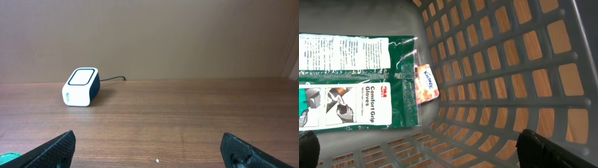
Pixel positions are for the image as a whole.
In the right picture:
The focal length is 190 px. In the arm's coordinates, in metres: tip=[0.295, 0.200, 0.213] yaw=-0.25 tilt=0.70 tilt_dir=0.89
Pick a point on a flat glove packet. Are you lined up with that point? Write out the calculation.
Flat glove packet: pixel (311, 87)
Where the gripper would land if lowered vertically: (374, 119)
Gap right in the image ≈ -0.082 m
Gap up in the image ≈ 0.042 m
Image right, in the arm's axes = (cos(yaw), sin(yaw)) = (cos(-0.25), sin(-0.25)) = (0.969, -0.247)
Image up, in the arm's axes = (-sin(yaw), cos(yaw)) = (0.247, 0.969)
Move = gap right × image right + gap up × image up = -0.082 × (0.969, -0.247) + 0.042 × (0.247, 0.969) = (-0.069, 0.061) m
Goal = tip + move = (0.295, 0.200) + (-0.069, 0.061) = (0.226, 0.261) m
Distance to move = √((-0.069)² + 0.061²) = 0.092 m
Lined up (within 0.02 m)? 0.092 ≥ 0.02, so no
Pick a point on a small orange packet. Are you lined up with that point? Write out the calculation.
Small orange packet: pixel (427, 83)
Where the gripper would land if lowered vertically: (374, 119)
Gap right in the image ≈ 0.075 m
Gap up in the image ≈ 0.052 m
Image right, in the arm's axes = (cos(yaw), sin(yaw)) = (cos(-0.25), sin(-0.25)) = (0.969, -0.247)
Image up, in the arm's axes = (-sin(yaw), cos(yaw)) = (0.247, 0.969)
Move = gap right × image right + gap up × image up = 0.075 × (0.969, -0.247) + 0.052 × (0.247, 0.969) = (0.086, 0.032) m
Goal = tip + move = (0.295, 0.200) + (0.086, 0.032) = (0.381, 0.232) m
Distance to move = √(0.086² + 0.032²) = 0.092 m
Lined up (within 0.02 m)? 0.092 ≥ 0.02, so no
